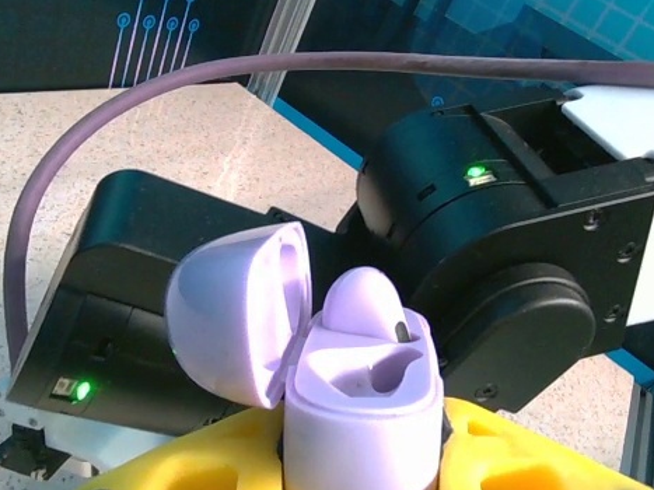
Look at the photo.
3D distance between the purple charging case seen at x=362, y=424 and pixel x=21, y=38 ... 25 inches
pixel x=170, y=272 camera range ... 5 inches
camera-nearest of the lid seen at x=240, y=312 and pixel x=640, y=436 ... The lid seen at x=240, y=312
pixel x=587, y=58 observed depth ... 26 inches
line length pixel x=263, y=367 to pixel x=170, y=272 ... 3 inches
pixel x=513, y=445 depth (from camera) ... 3 inches
pixel x=263, y=367 depth ... 3 inches
